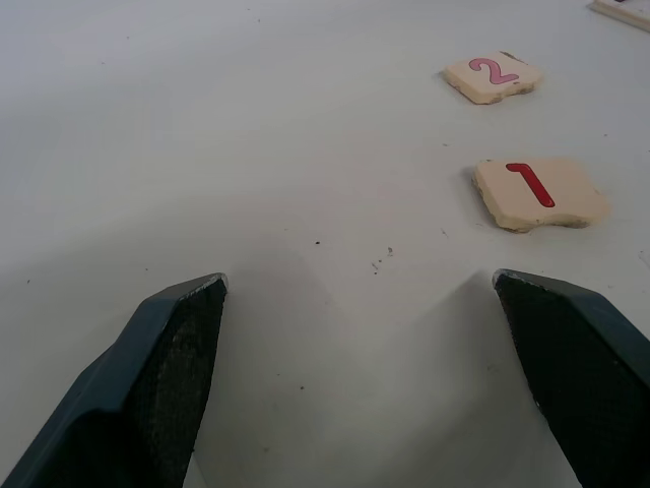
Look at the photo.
[request] Tell me how far it is between the spot at pixel [478, 54] and the spot at pixel [566, 187]. [centimeters] Number only.
[reply] 9.4
[request] Where along the depth axis is the spot at pixel [425, 381], counting from the camera in centimeters? Number only.
[reply] 8.9
[request] Determine the distance from the spot at pixel [265, 229] to the spot at pixel [365, 207]. [centimeters] Number only.
[reply] 3.1
[request] Less than 3.8 centimeters from the camera: is that where the spot at pixel [509, 355] is? Answer yes or no.
[reply] no
[request] i need the depth for the spot at pixel [365, 207]
[centimeters] Number only.
[reply] 12.3
[request] Measure the straight-line distance from the spot at pixel [425, 381] to the spot at pixel [509, 355]. [centimeters] Number only.
[reply] 2.2
